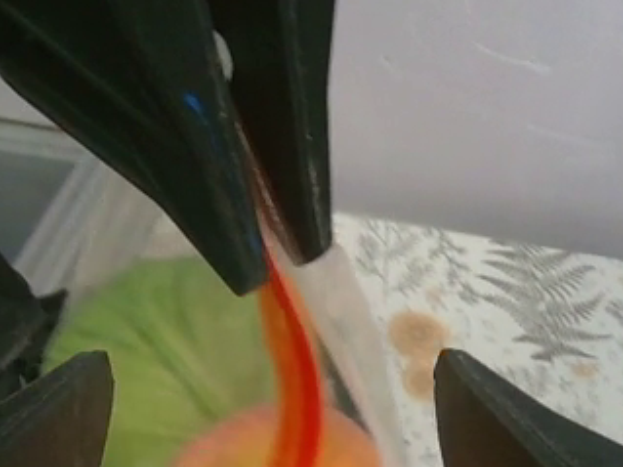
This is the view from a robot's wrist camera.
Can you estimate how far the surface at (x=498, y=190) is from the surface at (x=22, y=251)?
approx. 40.4 centimetres

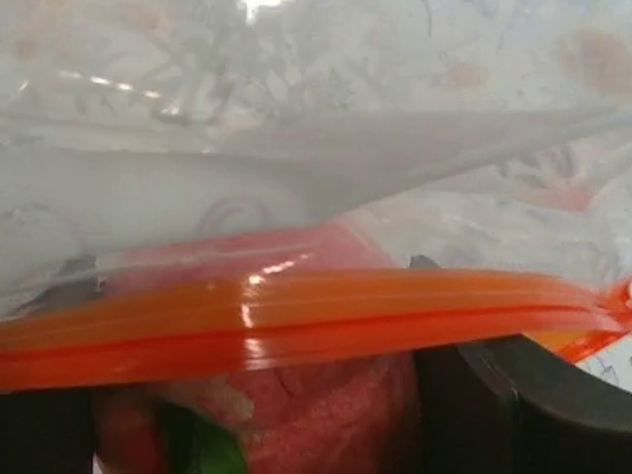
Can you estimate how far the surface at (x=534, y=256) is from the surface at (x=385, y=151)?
approx. 6.7 centimetres

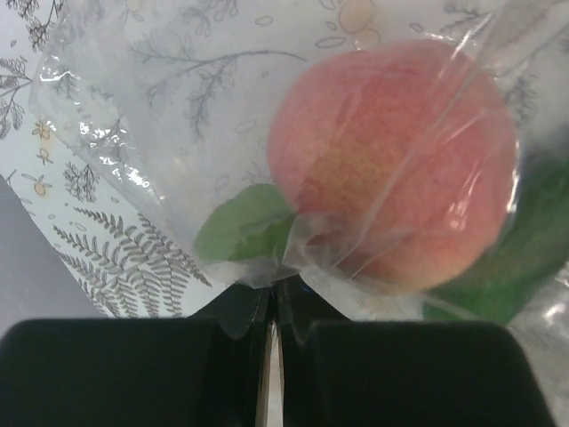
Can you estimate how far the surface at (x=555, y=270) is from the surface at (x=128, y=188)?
approx. 20.9 centimetres

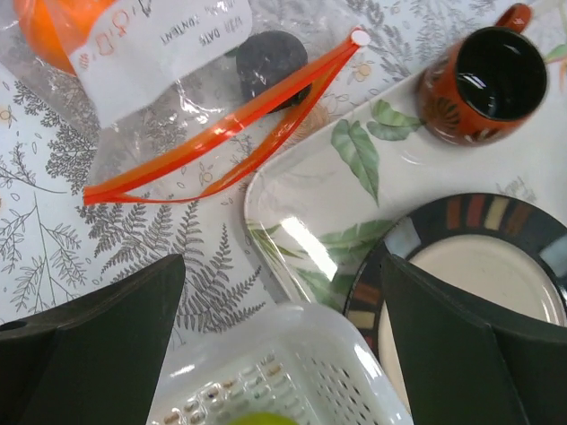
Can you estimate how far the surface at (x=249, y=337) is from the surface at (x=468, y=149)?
approx. 24.8 centimetres

